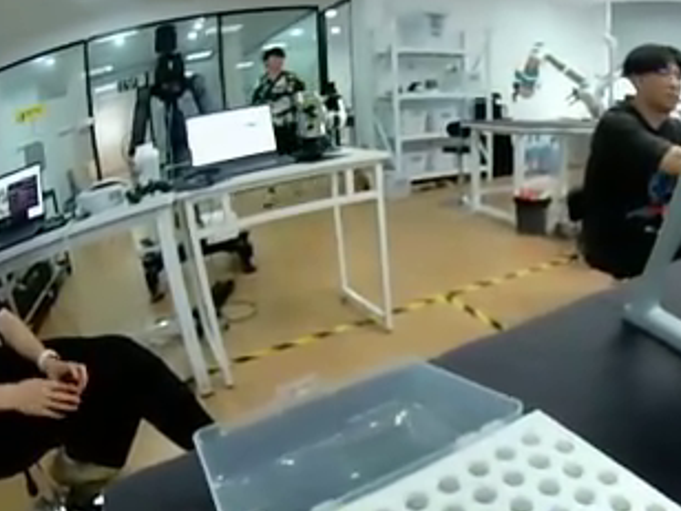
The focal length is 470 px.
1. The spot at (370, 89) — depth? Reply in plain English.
From the viewpoint of this photo, the spot at (370, 89) is 473cm away.
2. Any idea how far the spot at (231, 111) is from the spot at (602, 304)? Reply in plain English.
As the crow flies, the spot at (231, 111) to the spot at (602, 304) is 170cm.
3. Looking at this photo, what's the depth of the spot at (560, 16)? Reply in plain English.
The image puts the spot at (560, 16) at a depth of 500cm.
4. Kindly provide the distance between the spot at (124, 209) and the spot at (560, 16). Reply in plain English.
Measured in 3D, the distance from the spot at (124, 209) to the spot at (560, 16) is 574cm.
